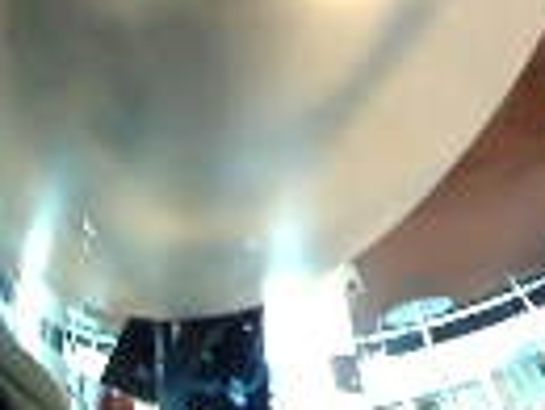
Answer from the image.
Q: Which one's further back, the surface at 194,194 or the surface at 480,64?
A: The surface at 194,194.
Q: depth from camera for the surface at 459,286
A rough figure will do. Don't use digits.
A: Two hundred forty-three centimetres.
Q: From this vantage point, how far off is the surface at 391,278? A rough figure will do. Don't use digits.
A: Two hundred twenty centimetres.
Q: Estimate the distance from the camera to the surface at 484,98. A rough figure will do. Don't use digits.
A: Thirteen centimetres.
